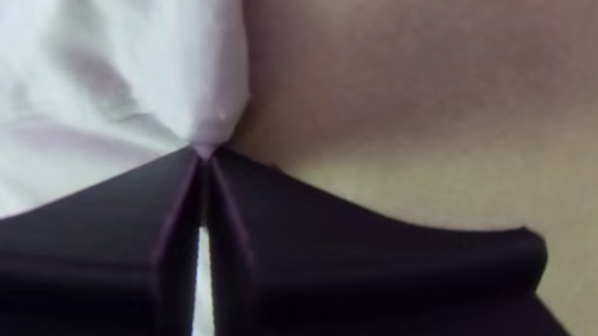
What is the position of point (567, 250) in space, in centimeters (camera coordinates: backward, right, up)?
(-10.8, 6.7, -2.5)

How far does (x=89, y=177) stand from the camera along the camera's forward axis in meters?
0.126

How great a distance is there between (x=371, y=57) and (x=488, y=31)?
0.083 ft

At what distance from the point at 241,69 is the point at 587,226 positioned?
9.2 centimetres

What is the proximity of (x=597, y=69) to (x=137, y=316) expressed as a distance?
0.096 m

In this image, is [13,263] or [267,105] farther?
[267,105]

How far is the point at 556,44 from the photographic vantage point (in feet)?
0.290

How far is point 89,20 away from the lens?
0.104 meters

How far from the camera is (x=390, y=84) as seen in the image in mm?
100

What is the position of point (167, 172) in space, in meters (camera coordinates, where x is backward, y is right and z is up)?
(-0.085, -0.023, -0.001)

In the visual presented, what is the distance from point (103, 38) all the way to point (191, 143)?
33 millimetres

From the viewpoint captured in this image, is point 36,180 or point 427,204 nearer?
point 427,204

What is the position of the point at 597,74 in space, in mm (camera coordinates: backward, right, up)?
(-89, 64, 15)

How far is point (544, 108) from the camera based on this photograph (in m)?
0.095

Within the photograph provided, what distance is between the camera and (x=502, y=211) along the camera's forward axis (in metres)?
0.107

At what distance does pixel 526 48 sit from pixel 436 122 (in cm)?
2.5

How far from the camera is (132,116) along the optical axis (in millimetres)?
113

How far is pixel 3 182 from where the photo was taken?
14.0cm

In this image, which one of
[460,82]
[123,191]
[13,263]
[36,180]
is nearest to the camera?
[13,263]

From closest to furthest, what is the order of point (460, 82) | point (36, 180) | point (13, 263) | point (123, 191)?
1. point (13, 263)
2. point (123, 191)
3. point (460, 82)
4. point (36, 180)

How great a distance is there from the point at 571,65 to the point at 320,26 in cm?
5.6

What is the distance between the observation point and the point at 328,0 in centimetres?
9.5

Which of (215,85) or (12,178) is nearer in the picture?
(215,85)
